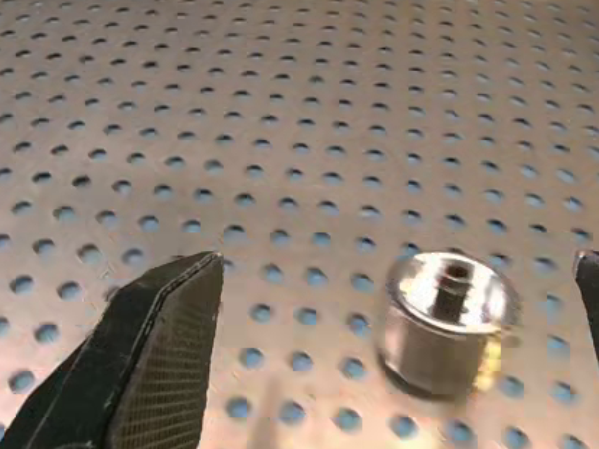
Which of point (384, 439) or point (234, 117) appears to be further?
point (234, 117)

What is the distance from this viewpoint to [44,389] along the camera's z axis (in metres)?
0.07

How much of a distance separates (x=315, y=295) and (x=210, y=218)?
0.05 metres

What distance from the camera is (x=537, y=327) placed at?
6.52 inches

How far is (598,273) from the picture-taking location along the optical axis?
0.09 meters

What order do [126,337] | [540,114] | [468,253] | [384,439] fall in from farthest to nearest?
[540,114] → [468,253] → [384,439] → [126,337]

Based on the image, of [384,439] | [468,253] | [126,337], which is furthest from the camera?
[468,253]

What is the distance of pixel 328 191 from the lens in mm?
204

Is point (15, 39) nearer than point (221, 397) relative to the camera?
No

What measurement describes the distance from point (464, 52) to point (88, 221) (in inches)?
7.15

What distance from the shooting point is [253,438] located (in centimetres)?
14.6

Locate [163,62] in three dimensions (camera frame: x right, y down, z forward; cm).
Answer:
(-6.0, -7.2, 25.4)

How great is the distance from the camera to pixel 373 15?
0.28m

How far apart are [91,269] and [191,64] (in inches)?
4.44

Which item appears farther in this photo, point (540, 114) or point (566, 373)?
point (540, 114)

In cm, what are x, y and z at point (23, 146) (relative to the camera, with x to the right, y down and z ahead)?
(-10.5, -3.0, 22.2)

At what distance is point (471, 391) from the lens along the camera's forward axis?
6.03 inches

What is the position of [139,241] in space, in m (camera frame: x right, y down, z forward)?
(-0.052, 0.006, 0.189)

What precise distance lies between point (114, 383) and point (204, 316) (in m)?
0.03

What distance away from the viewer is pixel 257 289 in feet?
0.58

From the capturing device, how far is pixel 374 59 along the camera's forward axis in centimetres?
25.7

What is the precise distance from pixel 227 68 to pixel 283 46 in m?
0.03
